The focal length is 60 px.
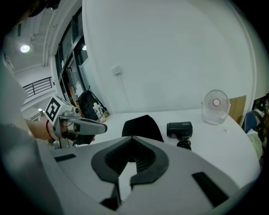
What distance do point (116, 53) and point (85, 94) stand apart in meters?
0.628

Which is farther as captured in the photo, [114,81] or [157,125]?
[114,81]

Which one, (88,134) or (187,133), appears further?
(187,133)

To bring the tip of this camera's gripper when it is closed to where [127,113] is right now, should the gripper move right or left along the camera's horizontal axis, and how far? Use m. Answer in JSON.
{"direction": "left", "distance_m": 0.077}

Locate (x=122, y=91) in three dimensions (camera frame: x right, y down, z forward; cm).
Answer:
(-14.3, -16.8, 73.8)

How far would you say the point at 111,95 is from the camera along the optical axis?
83.0 centimetres

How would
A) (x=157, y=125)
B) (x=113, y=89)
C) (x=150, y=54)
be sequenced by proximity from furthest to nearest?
1. (x=113, y=89)
2. (x=150, y=54)
3. (x=157, y=125)

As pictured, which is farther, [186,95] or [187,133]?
[186,95]

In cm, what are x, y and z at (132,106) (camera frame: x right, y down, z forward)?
(-1.8, 0.8, 75.9)

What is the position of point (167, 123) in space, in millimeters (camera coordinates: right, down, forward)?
(218, 116, 385)

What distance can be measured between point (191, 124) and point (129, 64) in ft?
2.223

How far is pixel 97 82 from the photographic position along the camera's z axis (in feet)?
2.594

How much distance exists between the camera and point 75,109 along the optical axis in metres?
0.163

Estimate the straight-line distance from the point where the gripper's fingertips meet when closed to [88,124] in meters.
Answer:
0.115

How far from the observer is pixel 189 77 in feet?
1.387

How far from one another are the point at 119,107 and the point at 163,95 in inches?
22.33

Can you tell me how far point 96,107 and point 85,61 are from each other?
5.007 feet

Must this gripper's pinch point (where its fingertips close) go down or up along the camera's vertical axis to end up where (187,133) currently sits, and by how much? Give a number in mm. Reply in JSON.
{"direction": "down", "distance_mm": 62}

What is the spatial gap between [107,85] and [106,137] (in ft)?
2.094

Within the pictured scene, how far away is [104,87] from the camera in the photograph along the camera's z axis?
0.814 m

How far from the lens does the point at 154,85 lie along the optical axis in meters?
0.566

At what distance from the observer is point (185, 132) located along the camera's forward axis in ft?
0.695

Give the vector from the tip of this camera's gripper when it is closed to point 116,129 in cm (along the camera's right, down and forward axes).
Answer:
(-13.6, 14.3, 39.6)

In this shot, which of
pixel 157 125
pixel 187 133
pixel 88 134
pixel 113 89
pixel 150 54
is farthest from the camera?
pixel 113 89

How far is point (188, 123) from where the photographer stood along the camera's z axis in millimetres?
225

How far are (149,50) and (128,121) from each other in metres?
0.659

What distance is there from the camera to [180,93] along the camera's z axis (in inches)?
19.99
